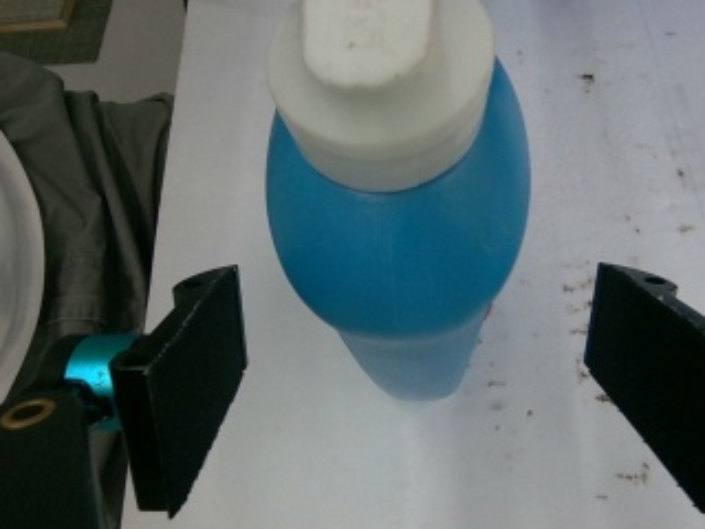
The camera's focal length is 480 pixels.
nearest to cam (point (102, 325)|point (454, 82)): Point (454, 82)
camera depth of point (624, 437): 0.213 m
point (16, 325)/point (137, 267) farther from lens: Point (137, 267)
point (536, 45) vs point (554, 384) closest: Point (554, 384)
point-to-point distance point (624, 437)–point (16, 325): 0.324 m
